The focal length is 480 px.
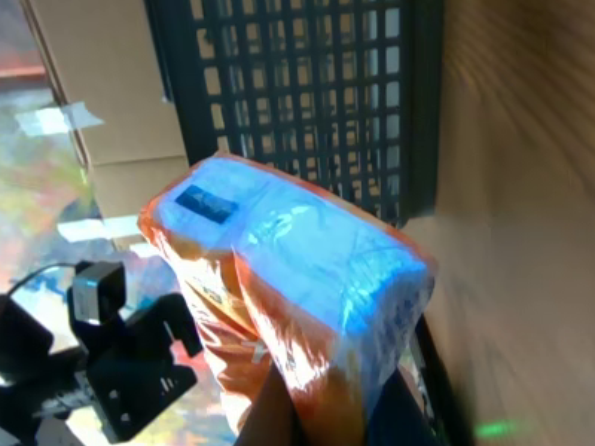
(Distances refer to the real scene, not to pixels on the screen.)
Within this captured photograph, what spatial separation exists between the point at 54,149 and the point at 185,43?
28.15 inches

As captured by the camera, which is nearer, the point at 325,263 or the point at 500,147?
the point at 325,263

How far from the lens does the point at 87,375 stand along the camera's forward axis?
407 millimetres

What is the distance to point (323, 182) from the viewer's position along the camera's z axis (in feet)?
1.783

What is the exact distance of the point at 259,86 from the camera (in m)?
0.484

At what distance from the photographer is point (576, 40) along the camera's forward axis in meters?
0.249

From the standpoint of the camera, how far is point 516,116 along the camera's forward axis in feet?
1.091

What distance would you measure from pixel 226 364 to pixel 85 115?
92.8 cm

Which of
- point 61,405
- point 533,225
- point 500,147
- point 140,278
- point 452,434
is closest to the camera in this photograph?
point 533,225

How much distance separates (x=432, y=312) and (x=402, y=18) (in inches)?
15.57

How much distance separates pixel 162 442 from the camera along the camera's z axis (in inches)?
58.07

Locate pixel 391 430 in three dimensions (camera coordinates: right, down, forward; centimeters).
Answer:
(1.2, 2.7, 6.2)

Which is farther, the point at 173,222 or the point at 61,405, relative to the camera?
the point at 61,405

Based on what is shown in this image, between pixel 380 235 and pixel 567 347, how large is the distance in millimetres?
265

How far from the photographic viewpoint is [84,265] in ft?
1.470

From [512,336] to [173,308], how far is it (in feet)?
1.019

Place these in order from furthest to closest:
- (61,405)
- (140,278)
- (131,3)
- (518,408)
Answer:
1. (140,278)
2. (131,3)
3. (61,405)
4. (518,408)

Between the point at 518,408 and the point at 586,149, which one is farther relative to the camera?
the point at 518,408

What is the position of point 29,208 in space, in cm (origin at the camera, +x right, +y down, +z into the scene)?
(-59.4, -3.2, 109.4)

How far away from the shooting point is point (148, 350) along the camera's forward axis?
44.9 centimetres

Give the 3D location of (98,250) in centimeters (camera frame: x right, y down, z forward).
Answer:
(-45.0, 6.2, 112.0)

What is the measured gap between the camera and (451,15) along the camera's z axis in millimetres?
452

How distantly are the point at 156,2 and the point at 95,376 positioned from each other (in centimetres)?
33.0
